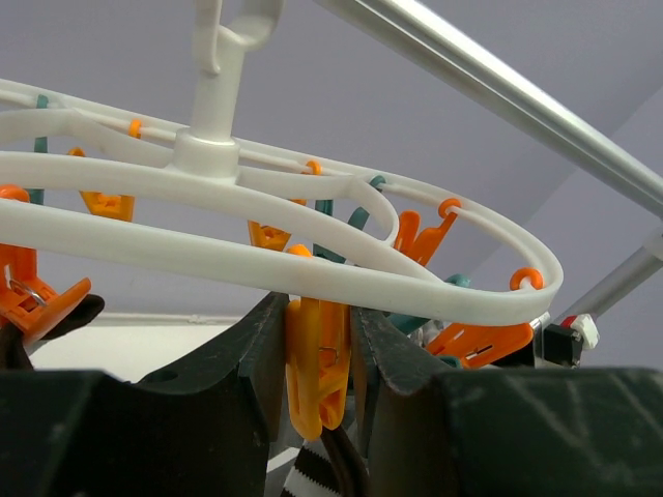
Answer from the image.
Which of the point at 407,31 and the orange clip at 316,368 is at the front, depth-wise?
the orange clip at 316,368
